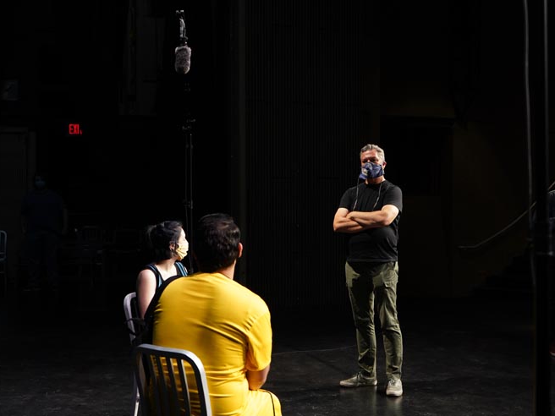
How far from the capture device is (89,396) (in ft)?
13.9

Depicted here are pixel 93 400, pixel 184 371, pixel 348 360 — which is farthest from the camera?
pixel 348 360

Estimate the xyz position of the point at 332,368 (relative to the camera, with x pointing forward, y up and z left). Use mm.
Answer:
(5028, -1241, -422)

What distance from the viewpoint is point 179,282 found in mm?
2215

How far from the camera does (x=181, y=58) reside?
526 cm

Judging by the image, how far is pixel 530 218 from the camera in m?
2.07

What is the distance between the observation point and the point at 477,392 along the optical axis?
4.34m

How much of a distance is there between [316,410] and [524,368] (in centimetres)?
199

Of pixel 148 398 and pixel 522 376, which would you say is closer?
pixel 148 398

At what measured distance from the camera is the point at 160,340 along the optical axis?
218cm

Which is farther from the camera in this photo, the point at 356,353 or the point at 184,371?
the point at 356,353

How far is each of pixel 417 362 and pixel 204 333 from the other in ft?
11.4

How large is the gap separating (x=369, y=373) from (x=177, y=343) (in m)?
2.57

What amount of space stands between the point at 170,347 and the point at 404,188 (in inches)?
319

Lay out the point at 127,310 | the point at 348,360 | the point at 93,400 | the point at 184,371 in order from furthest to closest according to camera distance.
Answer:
1. the point at 348,360
2. the point at 93,400
3. the point at 127,310
4. the point at 184,371

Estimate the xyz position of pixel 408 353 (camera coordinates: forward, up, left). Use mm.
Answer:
(5576, -1242, -1118)

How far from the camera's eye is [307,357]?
5384mm

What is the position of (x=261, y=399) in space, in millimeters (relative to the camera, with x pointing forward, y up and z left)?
(2277, -673, 55)

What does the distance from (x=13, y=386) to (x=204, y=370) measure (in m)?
3.00

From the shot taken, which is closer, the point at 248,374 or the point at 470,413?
the point at 248,374

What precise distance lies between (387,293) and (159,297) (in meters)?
2.20

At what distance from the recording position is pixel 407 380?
467 cm

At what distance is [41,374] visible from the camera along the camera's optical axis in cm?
481
